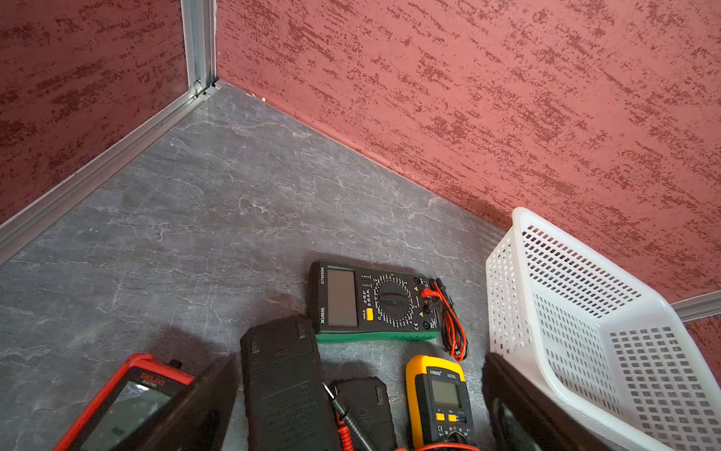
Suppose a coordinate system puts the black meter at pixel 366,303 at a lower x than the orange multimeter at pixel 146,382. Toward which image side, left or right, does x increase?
Left.
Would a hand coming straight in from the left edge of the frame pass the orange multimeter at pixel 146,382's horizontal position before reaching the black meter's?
Yes.
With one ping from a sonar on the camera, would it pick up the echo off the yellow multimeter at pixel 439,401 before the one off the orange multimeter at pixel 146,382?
No.
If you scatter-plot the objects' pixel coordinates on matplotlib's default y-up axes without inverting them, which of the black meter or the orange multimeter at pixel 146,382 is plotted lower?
The black meter.
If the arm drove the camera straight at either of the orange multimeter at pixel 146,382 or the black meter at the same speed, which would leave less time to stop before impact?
The orange multimeter.
